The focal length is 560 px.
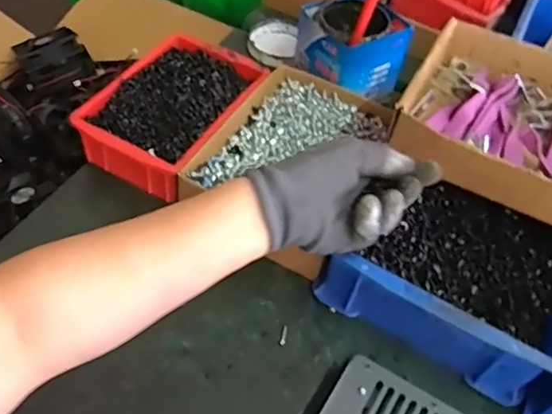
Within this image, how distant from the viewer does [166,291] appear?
0.38 m

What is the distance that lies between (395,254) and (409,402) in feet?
0.42

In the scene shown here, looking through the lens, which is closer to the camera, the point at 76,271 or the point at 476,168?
the point at 76,271

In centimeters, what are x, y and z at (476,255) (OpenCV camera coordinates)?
(18.5, 4.6, 53.3)

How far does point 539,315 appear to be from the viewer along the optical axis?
492 mm

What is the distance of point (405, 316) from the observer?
480mm

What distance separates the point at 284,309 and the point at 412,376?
0.12 metres

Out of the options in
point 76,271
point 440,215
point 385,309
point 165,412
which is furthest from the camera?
point 440,215

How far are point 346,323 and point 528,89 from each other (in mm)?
302

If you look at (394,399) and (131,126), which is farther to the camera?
(131,126)

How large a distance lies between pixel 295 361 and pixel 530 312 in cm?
20.5

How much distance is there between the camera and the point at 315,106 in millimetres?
646

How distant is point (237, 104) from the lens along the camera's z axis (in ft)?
1.98

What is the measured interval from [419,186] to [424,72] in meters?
0.16

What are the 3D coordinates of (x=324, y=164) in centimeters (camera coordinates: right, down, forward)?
(3.4, -3.0, 40.7)

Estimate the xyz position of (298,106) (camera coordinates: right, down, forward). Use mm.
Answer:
(24, -111, 645)

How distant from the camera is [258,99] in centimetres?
62.9

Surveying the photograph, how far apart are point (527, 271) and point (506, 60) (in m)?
0.23

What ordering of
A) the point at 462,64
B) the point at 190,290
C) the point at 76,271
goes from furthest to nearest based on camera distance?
the point at 462,64 > the point at 190,290 > the point at 76,271

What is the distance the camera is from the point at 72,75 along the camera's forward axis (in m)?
0.81

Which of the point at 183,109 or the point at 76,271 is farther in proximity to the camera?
the point at 183,109

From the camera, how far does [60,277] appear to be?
1.133 feet

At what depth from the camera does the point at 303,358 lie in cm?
48.5
